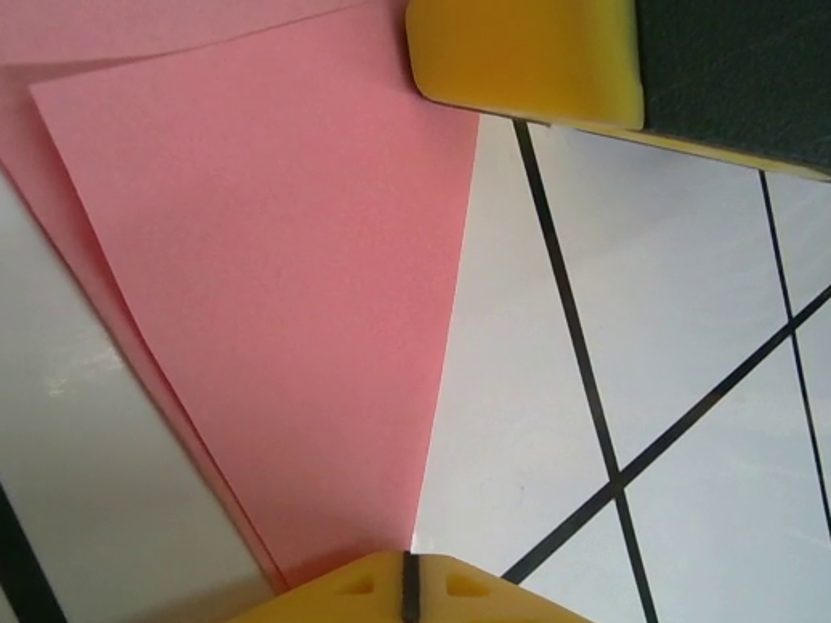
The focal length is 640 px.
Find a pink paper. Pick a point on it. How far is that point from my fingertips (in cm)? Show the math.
Where the fingertips would meet: pixel (410, 588), depth ≈ 9.4 cm
Pink paper: pixel (278, 199), depth ≈ 8.7 cm
Ahead = object depth − fingertip depth = 8.7 − 9.4 = -0.7 cm
Right of the fingertips ≈ -1.8 cm
Down from the fingertips ≈ -5.6 cm
Total distance = √(ahead² + right² + down²) = √((-0.7)² + (-1.8)² + (-5.6)²) = 5.9 cm
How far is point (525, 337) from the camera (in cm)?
11.7
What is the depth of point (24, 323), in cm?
6.8
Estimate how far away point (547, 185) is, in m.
0.122
